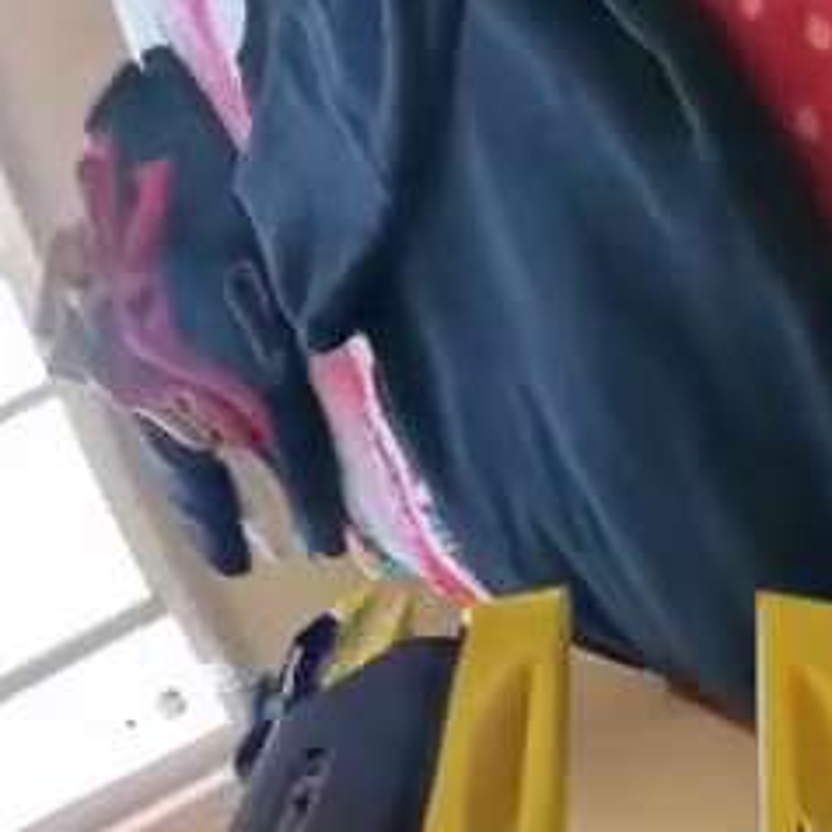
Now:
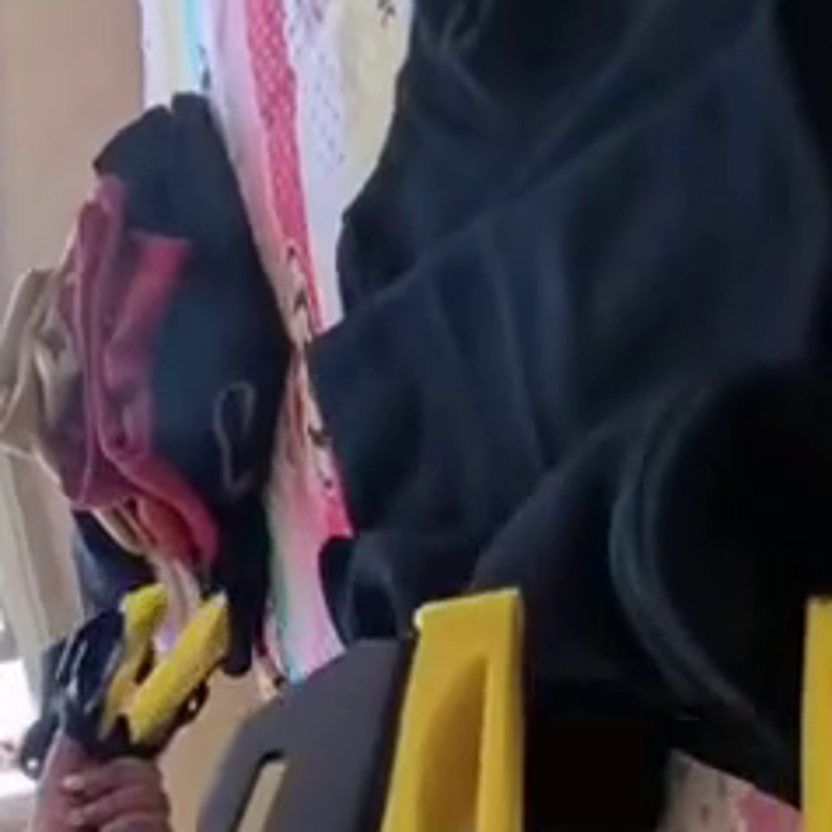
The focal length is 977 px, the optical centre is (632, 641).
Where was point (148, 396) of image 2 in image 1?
[166, 296]
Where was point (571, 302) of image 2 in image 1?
[333, 11]
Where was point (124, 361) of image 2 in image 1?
[138, 273]
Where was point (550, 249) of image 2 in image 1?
out of view
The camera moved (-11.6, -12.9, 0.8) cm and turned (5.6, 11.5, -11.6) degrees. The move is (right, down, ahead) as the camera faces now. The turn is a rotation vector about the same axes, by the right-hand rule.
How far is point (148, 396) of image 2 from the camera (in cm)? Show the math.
Match in image 1: (166, 296)
Lens distortion: too large to triangulate
Depth by eye ≈ 71.5 cm
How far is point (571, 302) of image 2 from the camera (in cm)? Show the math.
Match in image 1: (333, 11)
Lens distortion: too large to triangulate
Depth by eye ≈ 32.8 cm
